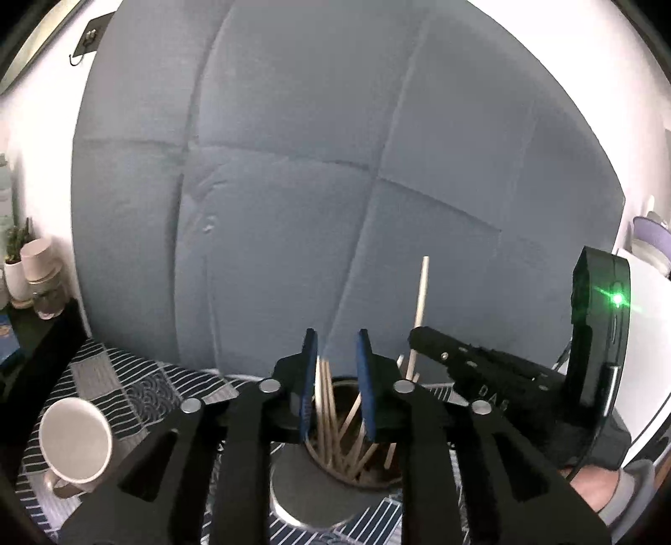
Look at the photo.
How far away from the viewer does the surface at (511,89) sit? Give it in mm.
217
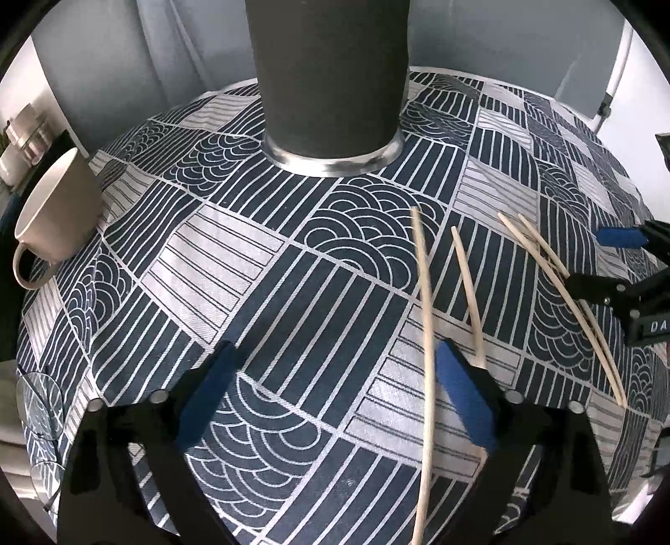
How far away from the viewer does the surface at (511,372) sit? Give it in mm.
108
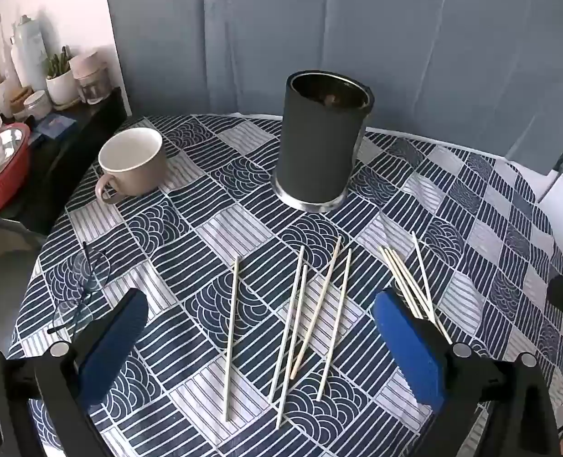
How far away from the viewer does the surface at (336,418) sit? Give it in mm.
239
